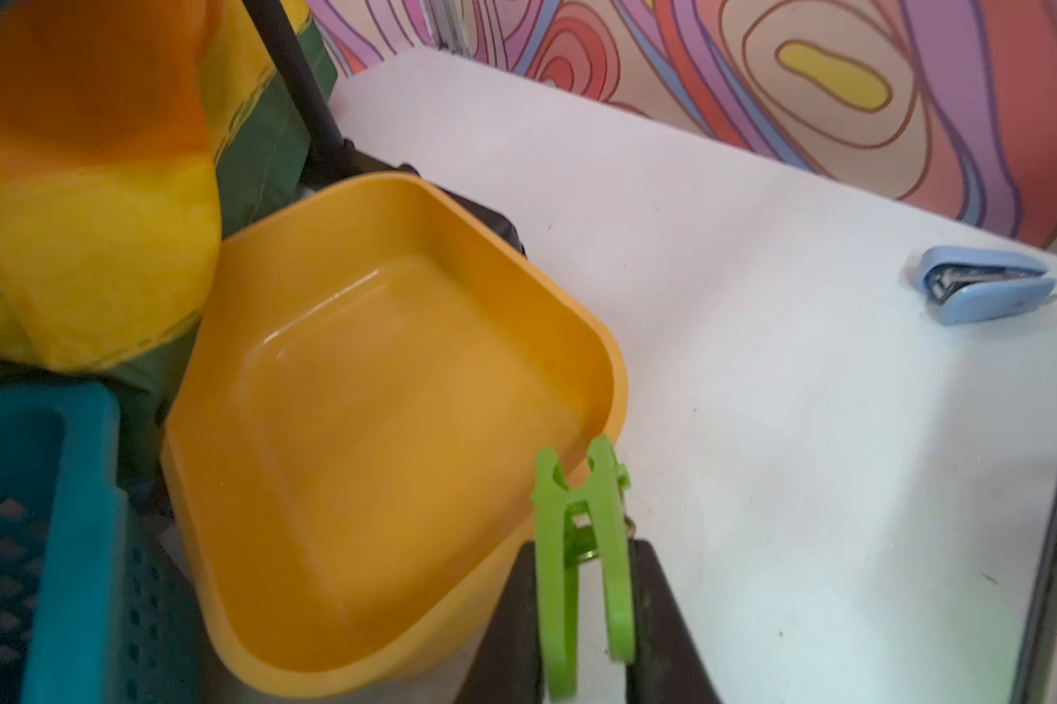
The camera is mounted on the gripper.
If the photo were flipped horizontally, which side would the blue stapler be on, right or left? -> left
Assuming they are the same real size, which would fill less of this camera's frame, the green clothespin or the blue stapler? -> the blue stapler
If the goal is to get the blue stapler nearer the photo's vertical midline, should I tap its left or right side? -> right
